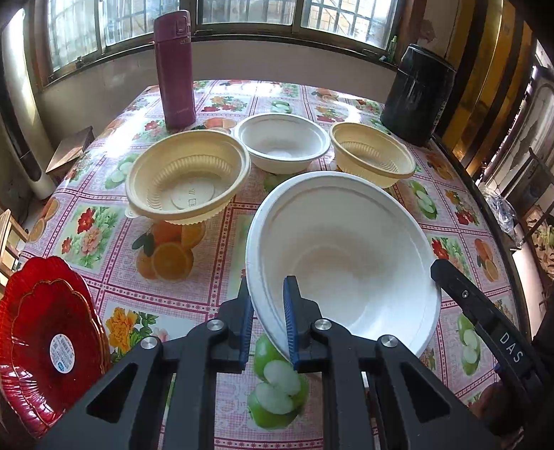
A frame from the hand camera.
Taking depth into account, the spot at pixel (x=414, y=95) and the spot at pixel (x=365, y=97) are 899 mm apart.
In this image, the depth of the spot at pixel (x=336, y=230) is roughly 178 mm.
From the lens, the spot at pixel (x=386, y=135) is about 327 mm away.
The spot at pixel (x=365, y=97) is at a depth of 1091 mm.
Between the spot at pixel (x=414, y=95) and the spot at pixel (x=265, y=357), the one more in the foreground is the spot at pixel (x=265, y=357).
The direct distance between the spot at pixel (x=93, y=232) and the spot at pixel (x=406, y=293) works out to 340 mm.
